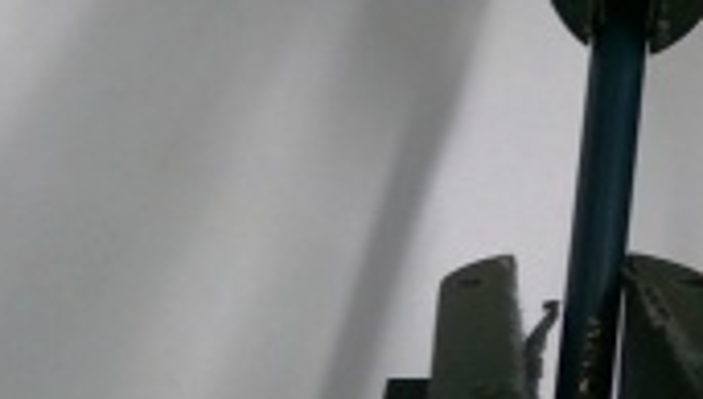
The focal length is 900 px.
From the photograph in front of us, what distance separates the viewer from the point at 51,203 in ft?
0.648

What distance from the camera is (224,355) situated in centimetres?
18.1

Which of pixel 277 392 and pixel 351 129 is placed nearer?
pixel 277 392

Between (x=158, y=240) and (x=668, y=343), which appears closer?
(x=668, y=343)

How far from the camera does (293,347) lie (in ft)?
0.600

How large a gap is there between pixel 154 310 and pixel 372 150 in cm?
5.9

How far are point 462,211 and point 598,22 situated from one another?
80 millimetres

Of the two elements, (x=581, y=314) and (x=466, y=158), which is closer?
(x=581, y=314)

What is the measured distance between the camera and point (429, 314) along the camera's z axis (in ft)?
0.612

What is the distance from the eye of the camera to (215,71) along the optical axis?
216 millimetres

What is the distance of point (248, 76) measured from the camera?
216mm

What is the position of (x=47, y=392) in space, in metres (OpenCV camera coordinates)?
(-0.057, 0.037, 0.177)

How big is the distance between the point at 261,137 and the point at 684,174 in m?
0.100

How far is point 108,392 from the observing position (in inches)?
6.98

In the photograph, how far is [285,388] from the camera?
178 millimetres

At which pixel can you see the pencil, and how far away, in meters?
[606,170], 0.100 meters

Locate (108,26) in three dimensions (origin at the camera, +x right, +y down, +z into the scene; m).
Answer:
(-0.054, -0.039, 0.221)

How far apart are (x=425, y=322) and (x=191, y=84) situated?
78 millimetres
